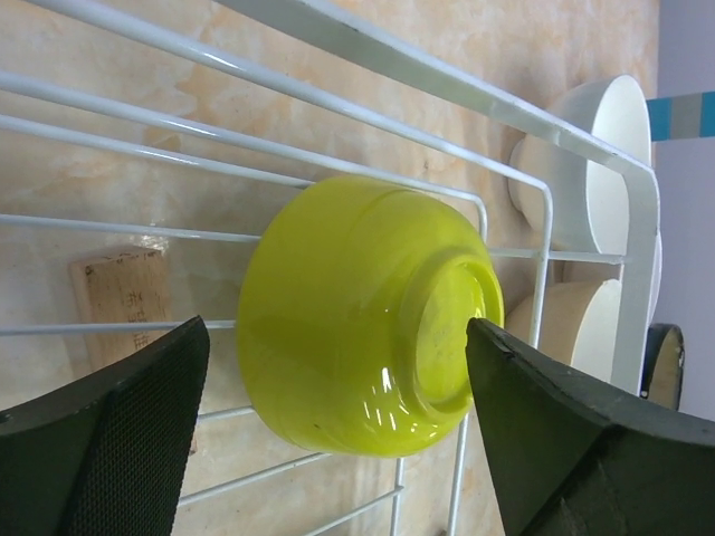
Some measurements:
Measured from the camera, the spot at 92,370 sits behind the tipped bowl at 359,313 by 21 millimetres.
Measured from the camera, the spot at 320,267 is 139 millimetres away.
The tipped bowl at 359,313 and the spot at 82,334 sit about 92 millimetres from each other.
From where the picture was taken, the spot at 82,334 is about 152 millimetres away.
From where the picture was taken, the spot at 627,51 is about 480 millimetres away.
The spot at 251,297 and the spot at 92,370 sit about 60 millimetres from each other.
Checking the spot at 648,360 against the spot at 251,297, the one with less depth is the spot at 251,297.
